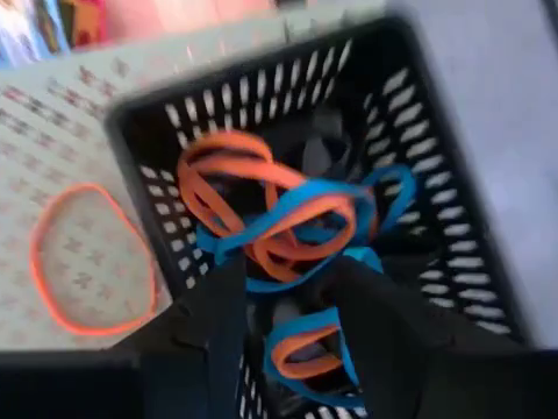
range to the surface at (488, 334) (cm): 6.6
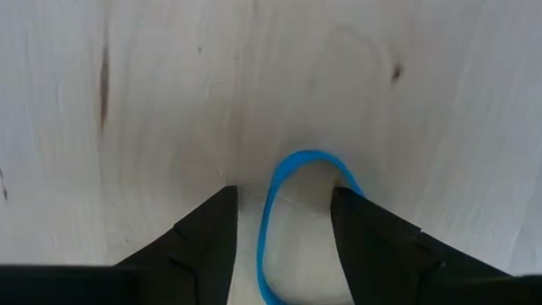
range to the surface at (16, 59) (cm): 9.4
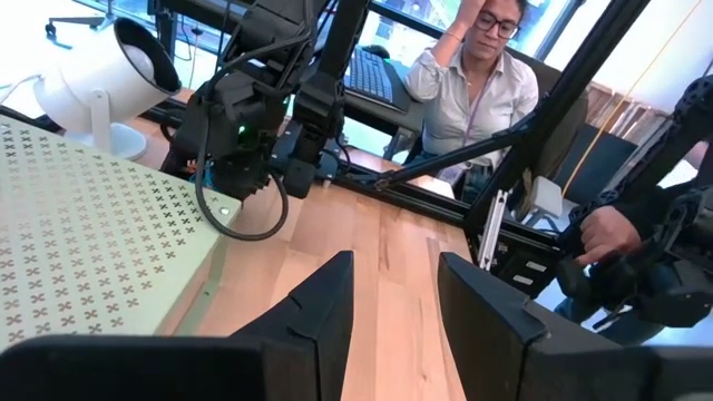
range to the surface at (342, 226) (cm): 61.5
